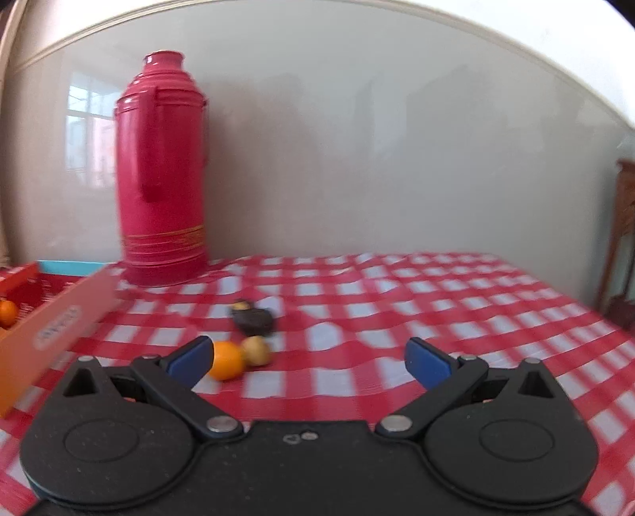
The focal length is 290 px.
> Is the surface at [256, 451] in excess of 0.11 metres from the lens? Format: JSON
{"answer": false}
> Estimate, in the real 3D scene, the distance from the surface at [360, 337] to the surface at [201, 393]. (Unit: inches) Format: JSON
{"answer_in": 6.3}
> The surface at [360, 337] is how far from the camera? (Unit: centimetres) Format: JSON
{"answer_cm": 28.7}
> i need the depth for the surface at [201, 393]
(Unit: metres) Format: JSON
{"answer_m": 0.204}
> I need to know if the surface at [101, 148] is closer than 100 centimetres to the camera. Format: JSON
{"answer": true}
